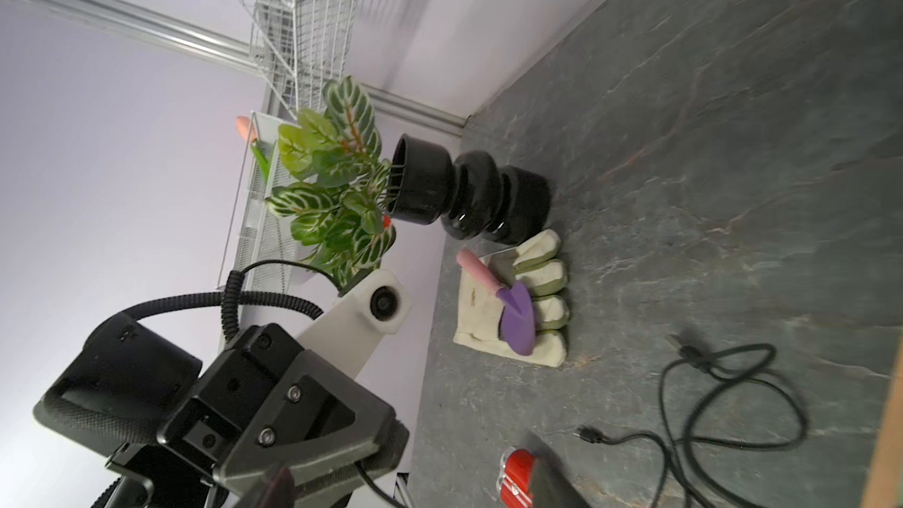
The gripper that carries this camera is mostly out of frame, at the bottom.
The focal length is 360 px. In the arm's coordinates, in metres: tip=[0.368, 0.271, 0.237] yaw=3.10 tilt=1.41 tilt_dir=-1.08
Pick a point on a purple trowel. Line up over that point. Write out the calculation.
Purple trowel: pixel (519, 318)
Spot straight below the gripper: (902, 503)
Error right in the image ≈ -0.217 m
Error up in the image ≈ 0.182 m
Image right, in the arm's axes = (cos(yaw), sin(yaw)) = (cos(3.10), sin(3.10)) = (-0.999, 0.042)
Image up, in the arm's axes = (-sin(yaw), cos(yaw)) = (-0.042, -0.999)
Move = error right · image right + error up · image up = -0.217 · (-0.999, 0.042) + 0.182 · (-0.042, -0.999) = (0.209, -0.191) m
New position = tip + move = (0.368, 0.271) + (0.209, -0.191) = (0.577, 0.080) m
Distance to move = √(0.209² + (-0.191)²) = 0.283 m
Lined up before the move (within 0.02 m)? 0.283 ≥ 0.02, so no
